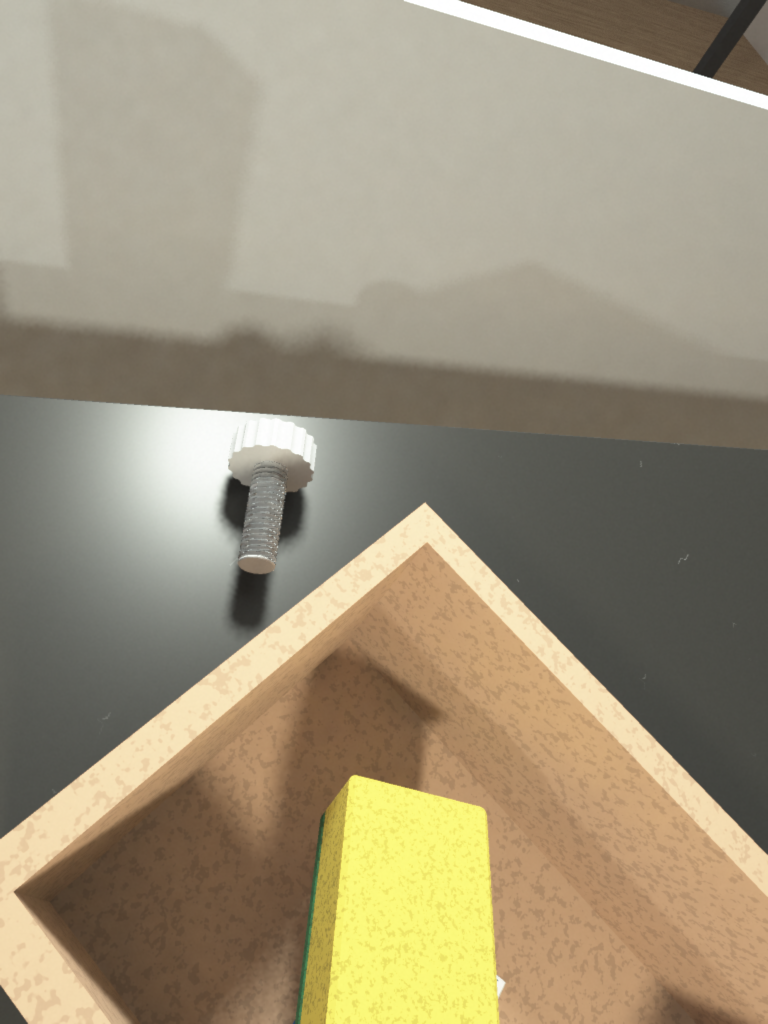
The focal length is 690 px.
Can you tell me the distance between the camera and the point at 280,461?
1.242ft

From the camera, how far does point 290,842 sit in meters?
0.316

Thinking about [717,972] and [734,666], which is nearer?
[717,972]

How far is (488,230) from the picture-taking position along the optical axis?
571 millimetres

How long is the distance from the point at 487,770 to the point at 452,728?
0.087 feet

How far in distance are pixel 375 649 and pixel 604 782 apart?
128mm

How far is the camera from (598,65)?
46.3 centimetres

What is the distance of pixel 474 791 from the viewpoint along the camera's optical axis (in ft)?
1.165

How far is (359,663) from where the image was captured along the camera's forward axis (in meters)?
0.369

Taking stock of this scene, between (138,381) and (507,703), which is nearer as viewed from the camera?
(507,703)

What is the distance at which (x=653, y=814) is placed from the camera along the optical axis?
0.887ft

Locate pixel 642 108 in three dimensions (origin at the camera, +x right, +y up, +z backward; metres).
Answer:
(0.185, 0.289, -0.495)

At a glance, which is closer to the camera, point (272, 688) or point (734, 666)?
point (272, 688)

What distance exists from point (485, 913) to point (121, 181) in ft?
1.625

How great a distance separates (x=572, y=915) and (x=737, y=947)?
0.271 feet

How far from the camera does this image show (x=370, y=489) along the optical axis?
16.96 inches

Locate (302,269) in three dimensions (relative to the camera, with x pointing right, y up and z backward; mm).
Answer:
(-68, 202, -577)
